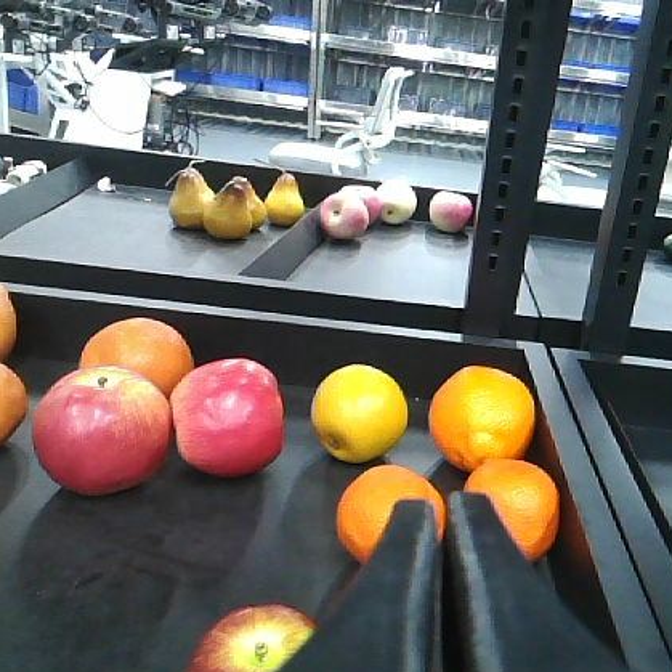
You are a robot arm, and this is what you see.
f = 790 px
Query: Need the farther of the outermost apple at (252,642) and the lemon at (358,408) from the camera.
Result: the lemon
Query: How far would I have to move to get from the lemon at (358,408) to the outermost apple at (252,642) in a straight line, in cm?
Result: approximately 29.6cm
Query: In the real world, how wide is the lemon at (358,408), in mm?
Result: approximately 81mm
